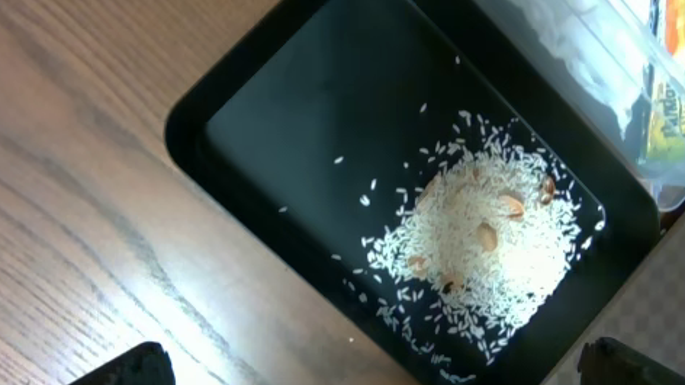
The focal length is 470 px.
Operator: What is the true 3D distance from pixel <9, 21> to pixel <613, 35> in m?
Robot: 0.347 metres.
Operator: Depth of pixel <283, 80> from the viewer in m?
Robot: 0.302 metres.
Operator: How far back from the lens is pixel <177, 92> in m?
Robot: 0.294 metres.
